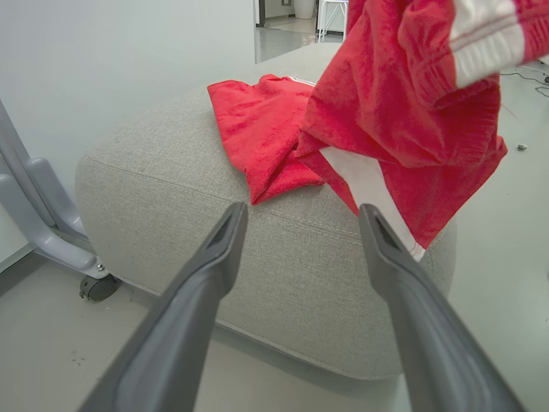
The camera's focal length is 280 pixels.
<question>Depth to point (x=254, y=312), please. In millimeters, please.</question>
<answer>Approx. 367 mm</answer>
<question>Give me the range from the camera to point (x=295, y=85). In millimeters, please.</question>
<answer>Approx. 369 mm</answer>
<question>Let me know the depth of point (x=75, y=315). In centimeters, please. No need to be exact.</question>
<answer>Approx. 57 cm</answer>
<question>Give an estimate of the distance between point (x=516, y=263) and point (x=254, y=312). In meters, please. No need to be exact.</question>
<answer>Approx. 0.69 m</answer>
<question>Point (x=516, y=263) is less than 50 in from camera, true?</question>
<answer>Yes</answer>
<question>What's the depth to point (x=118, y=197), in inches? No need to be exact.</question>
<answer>Approx. 15 in</answer>
